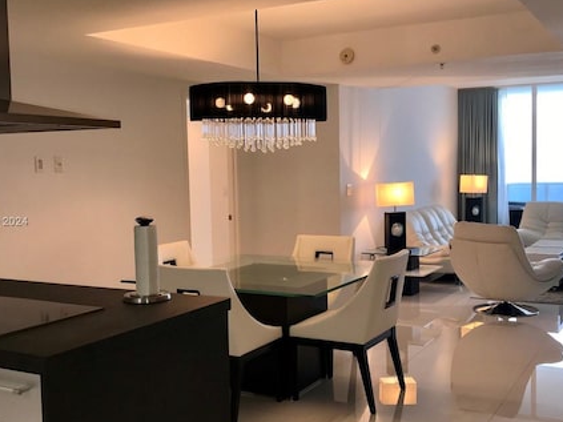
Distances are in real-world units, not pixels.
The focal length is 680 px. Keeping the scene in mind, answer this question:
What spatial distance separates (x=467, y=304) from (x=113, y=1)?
15.7 feet

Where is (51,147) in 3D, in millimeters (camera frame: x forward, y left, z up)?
(5178, 1736, 481)

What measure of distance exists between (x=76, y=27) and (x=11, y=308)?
6.53 ft

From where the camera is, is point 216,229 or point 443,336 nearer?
point 443,336

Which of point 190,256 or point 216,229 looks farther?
point 216,229

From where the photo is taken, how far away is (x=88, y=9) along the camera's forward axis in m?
3.64

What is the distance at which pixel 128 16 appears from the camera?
385cm

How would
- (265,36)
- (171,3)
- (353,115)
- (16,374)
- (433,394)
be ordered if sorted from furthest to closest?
1. (353,115)
2. (265,36)
3. (433,394)
4. (171,3)
5. (16,374)

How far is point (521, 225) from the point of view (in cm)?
960

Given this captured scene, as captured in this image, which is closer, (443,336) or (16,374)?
(16,374)

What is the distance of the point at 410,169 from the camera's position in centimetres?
925

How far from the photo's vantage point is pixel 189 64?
218 inches

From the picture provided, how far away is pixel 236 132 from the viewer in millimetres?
4561

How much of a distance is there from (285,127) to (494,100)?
7086 millimetres

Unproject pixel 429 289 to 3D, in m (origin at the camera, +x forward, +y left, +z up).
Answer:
(7.72, -1.67, -0.89)

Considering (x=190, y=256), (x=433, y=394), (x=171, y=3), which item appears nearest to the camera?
(x=171, y=3)

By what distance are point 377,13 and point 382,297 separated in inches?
103

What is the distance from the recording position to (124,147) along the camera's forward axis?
5885 mm

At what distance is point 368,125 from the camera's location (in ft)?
26.3

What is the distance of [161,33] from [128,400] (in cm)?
324

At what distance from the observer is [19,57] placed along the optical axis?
485 centimetres

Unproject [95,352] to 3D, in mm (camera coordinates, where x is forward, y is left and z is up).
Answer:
(2155, 588, -445)

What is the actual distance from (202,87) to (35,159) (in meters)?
1.58
